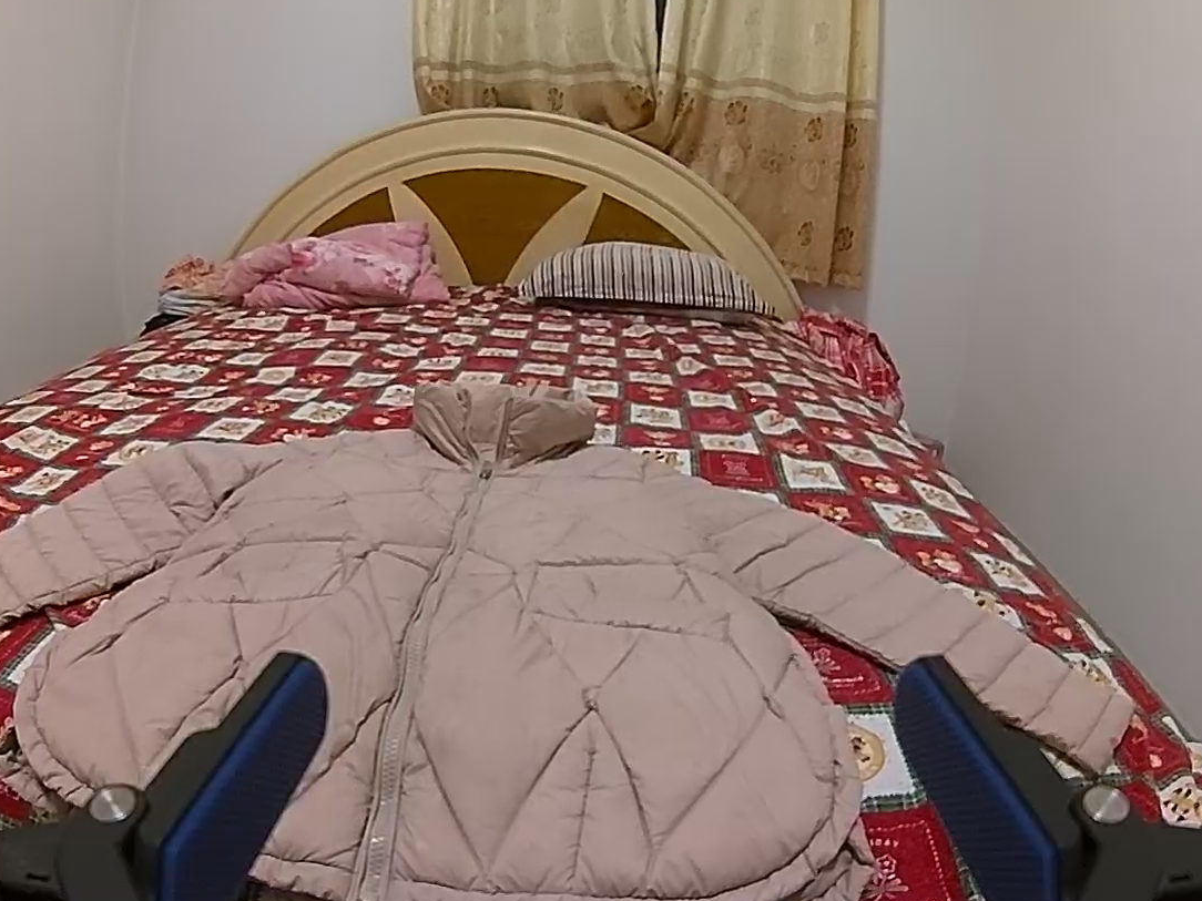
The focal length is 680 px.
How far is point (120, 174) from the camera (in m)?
1.683
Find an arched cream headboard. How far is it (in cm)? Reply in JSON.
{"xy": [503, 187], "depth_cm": 176.9}
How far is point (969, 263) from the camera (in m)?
1.869
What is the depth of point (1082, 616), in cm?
47.8
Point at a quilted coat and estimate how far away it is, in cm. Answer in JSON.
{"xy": [578, 723], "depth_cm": 28.9}
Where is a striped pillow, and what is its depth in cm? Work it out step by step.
Pixel: (614, 272)
Opposite edges: (536, 267), (748, 283)
Size in pixels = √((748 - 536)² + (283 - 267)²) = 213 px
Physical size ≈ 50.0 cm
Distance from the camera = focal length · physical size / size in pixels = 680 · 50.0 / 213 = 159.6 cm
